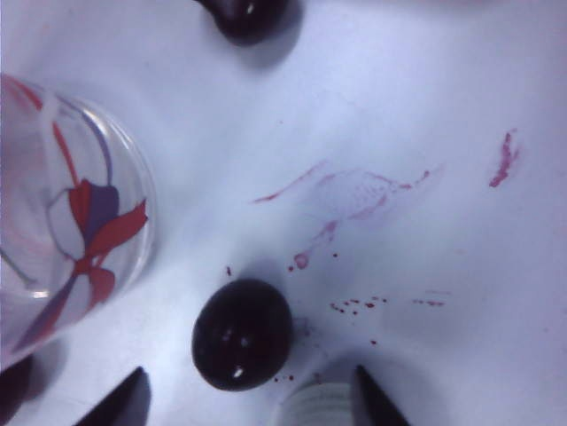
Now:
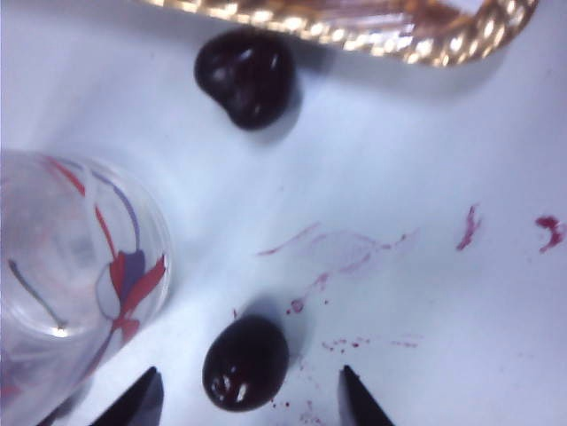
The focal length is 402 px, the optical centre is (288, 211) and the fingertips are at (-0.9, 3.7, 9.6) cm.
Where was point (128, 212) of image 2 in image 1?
[99, 143]
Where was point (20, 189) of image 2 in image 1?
out of view
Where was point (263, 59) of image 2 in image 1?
out of view
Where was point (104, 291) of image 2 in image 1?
[59, 221]
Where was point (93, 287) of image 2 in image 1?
[44, 212]
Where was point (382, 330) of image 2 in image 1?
[401, 287]
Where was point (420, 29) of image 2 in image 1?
out of view
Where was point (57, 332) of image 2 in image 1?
out of view
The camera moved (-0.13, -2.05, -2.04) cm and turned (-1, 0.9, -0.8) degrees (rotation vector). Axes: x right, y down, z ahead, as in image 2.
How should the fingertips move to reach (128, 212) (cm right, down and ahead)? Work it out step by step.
Match in image 1: (99, 143)
Lens distortion: small
Corrected for the turn = (99, 143) rotated by (1, -0.9, 0.8) degrees = (92, 133)
Parallax in y = 133 - 212 = -79 px
Pixels from centre = 133 - 211 = -78 px
Depth = (focal length * move down - pixels from centre * move ahead) / parallax = (402 * (-2.05) - (-78) * (-2.04)) / (-79) = (-824.1 - 159.12) / (-79) = -983.22 / (-79) = 12.4 cm
Right of the camera = (x - centre x) * depth / focal length = (128 - 288) * 12.4 / 402 = -4.9 cm
Down from the camera = (y - centre y) * depth / focal length = (212 - 211) * 12.4 / 402 = 0.0 cm
Offset = (right, down, depth) - fingertips = (-4.9, 0.0, 12.4) - (-0.9, 3.7, 9.6) = (-4.0, -3.7, 2.8) cm
Is that point where the fingertips would close? no
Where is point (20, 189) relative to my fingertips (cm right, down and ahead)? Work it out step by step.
Match in image 1: out of view, so can't triangulate
Depth: about 9.3 cm
Right of the camera = (x - centre x) * depth / focal length = (20 - 288) * 9.3 / 402 = -6.2 cm
Down from the camera = (y - centre y) * depth / focal length = (189 - 211) * 9.3 / 402 = -0.5 cm
Offset = (right, down, depth) - fingertips = (-6.2, -0.5, 9.3) - (-0.9, 3.7, 9.6) = (-5.3, -4.2, -0.3) cm
Is that point where the fingertips would close? no
